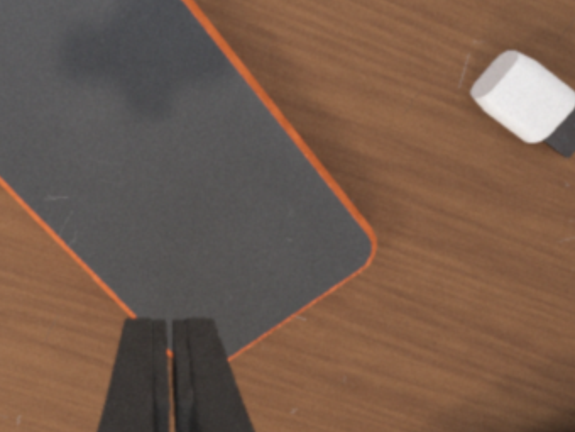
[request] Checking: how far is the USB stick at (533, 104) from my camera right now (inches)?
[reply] The depth is 7.0 in.
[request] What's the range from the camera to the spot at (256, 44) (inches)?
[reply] Approximately 6.4 in.
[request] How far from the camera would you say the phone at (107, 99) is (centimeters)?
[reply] Looks like 15.1 cm.
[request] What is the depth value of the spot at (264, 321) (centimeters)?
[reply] Close to 19.2 cm.
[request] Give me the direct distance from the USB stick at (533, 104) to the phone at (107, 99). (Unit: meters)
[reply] Looks like 0.115 m.
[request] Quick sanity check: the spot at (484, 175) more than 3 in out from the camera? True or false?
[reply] True
